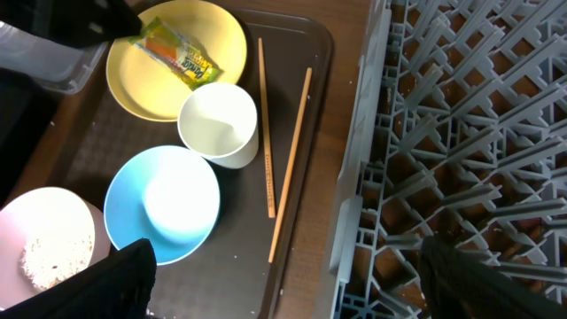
> In the camera's frame, what displacement brings the cup at pixel (217, 120) to where the plate at pixel (151, 92) is? Give left/right, up/down and forward/back. Measure in cm. Roughly is fine.
left 10 / up 4 / forward 4
> As seen in the frame, should the black tray at pixel (217, 284) be carried up or down to reach the cup?
up
> Tell me whether the blue bowl at pixel (166, 163) needs to go down or up in the image to reach the plate at pixel (151, 92).
up
> Which sideways direction should the gripper take to stay clear of the black tray at pixel (217, 284)?
right
> gripper needs to avoid the blue bowl at pixel (166, 163) — move left or right?
right
